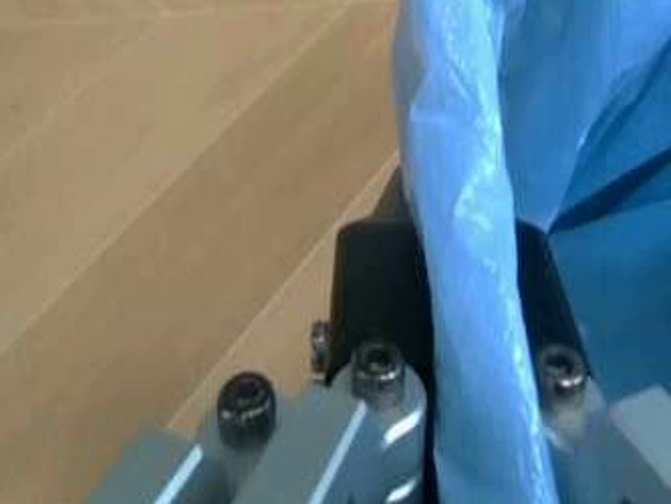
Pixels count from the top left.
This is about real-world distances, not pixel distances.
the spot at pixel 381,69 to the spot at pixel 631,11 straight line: 504 millimeters
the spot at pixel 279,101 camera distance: 642 millimeters
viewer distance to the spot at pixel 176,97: 648 millimeters
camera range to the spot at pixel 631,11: 156 millimeters
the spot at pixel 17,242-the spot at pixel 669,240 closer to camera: the spot at pixel 669,240
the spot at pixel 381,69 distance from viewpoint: 651 millimeters
